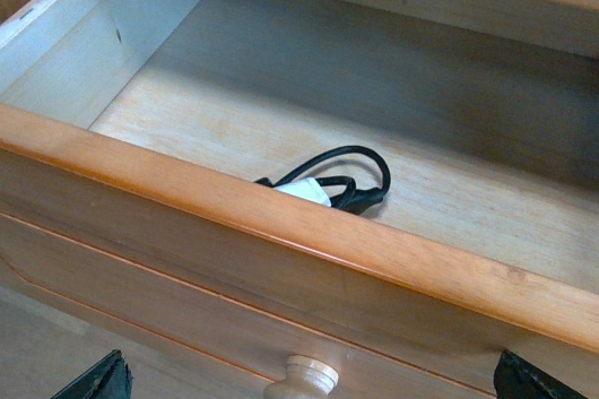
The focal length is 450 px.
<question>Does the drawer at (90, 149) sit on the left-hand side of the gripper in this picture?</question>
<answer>Yes.</answer>
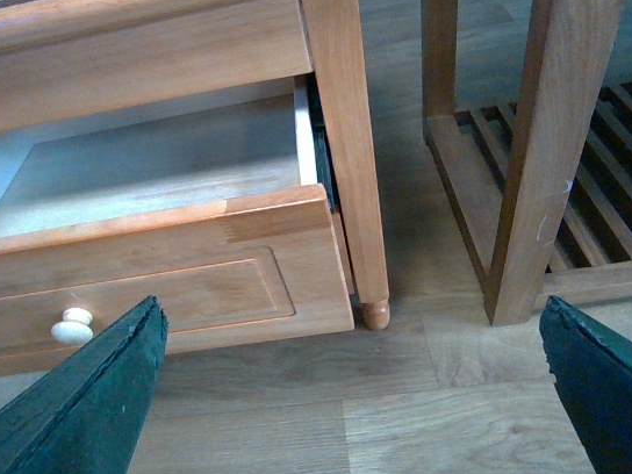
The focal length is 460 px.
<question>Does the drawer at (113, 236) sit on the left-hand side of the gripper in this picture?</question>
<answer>Yes.</answer>
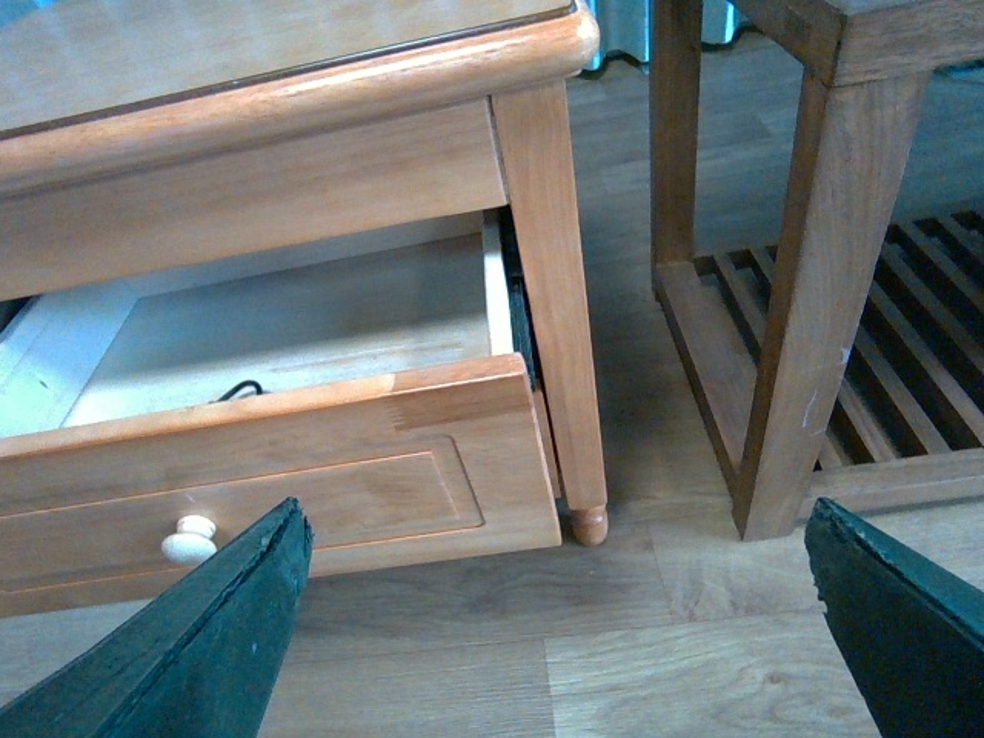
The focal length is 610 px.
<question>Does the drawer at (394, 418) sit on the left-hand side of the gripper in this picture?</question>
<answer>Yes.</answer>
